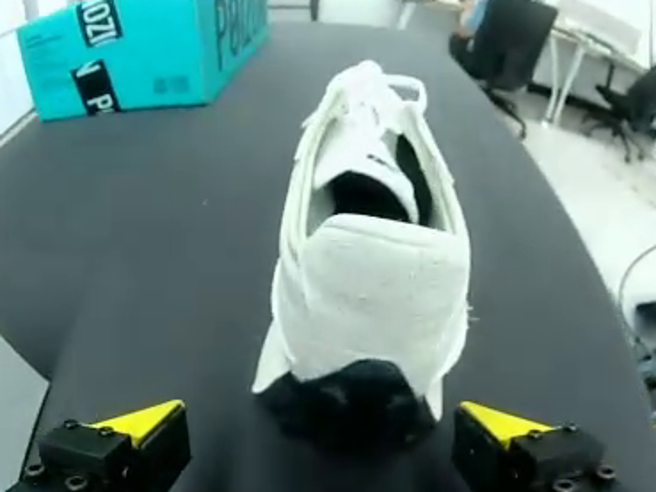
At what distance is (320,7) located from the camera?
2.644 meters

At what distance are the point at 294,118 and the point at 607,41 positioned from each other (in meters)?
3.743

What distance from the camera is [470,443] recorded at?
0.096 metres

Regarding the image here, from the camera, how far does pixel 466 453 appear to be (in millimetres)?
98

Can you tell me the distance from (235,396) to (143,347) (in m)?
0.063

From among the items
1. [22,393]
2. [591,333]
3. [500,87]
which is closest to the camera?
[22,393]

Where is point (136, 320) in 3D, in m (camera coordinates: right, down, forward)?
(-0.115, 0.043, 0.201)

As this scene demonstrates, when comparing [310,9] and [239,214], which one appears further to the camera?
[310,9]

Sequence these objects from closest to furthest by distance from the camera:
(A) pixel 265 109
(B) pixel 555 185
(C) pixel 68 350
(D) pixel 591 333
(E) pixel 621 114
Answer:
(C) pixel 68 350 < (D) pixel 591 333 < (A) pixel 265 109 < (B) pixel 555 185 < (E) pixel 621 114

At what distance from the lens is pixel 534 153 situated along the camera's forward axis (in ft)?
6.770

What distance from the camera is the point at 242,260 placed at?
9.54 inches

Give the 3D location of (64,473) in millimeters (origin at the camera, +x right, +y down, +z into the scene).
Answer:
(-57, 48, 55)

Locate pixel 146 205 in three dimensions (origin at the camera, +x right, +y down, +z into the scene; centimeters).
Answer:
(-14.7, -3.5, 27.9)

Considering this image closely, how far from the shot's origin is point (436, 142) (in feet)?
1.250

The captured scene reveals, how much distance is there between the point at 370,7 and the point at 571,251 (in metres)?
3.062

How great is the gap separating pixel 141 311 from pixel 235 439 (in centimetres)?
10.0

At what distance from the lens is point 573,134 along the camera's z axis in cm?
243.1

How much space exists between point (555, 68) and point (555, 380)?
316.1cm

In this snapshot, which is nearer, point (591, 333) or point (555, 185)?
point (591, 333)

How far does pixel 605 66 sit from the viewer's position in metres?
2.385

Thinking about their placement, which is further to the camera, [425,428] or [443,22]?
[443,22]

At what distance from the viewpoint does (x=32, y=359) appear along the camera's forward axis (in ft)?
0.561

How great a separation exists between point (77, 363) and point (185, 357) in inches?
2.75
